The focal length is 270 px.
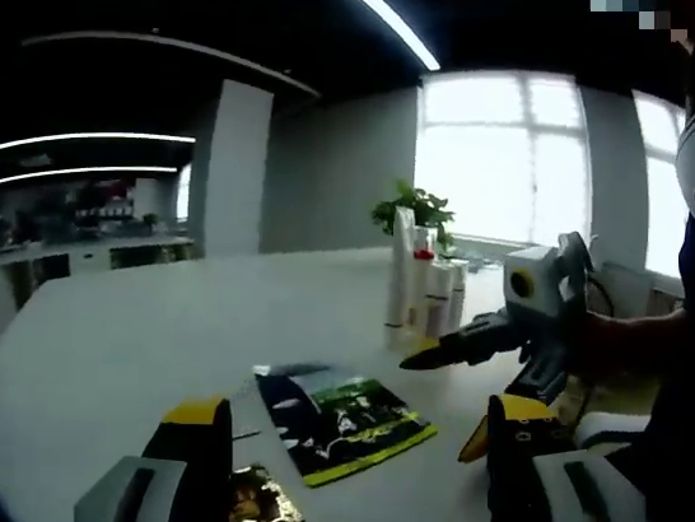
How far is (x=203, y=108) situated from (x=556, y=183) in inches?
149.32

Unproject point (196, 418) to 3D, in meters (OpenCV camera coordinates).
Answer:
(-0.055, 0.056, 0.074)

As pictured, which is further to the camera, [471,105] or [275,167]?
[275,167]

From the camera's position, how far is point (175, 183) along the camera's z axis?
158.16 inches

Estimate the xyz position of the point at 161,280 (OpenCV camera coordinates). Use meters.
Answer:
(-0.505, 0.045, 0.600)

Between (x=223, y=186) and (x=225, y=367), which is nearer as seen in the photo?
(x=225, y=367)

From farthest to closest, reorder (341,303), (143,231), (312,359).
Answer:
(143,231) > (341,303) > (312,359)

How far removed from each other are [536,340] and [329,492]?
203 mm

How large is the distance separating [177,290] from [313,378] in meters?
0.450

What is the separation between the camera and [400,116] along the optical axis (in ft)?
7.846

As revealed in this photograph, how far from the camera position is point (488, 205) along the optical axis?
2.086m

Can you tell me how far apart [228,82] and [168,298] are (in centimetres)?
289.1

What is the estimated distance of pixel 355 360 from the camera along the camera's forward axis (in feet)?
1.009

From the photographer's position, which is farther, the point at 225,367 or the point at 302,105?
the point at 302,105

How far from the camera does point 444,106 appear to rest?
7.248 ft

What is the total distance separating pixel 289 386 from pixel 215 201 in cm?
270.6

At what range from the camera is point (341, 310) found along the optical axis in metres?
0.496

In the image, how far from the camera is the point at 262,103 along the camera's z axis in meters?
2.640

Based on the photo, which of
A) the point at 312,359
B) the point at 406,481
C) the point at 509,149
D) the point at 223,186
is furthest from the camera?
the point at 223,186

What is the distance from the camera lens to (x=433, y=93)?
7.410 feet

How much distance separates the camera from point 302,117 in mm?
3150

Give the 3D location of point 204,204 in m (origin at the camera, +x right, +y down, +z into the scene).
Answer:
(-1.467, -0.596, 2.445)

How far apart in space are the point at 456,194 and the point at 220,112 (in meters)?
2.515
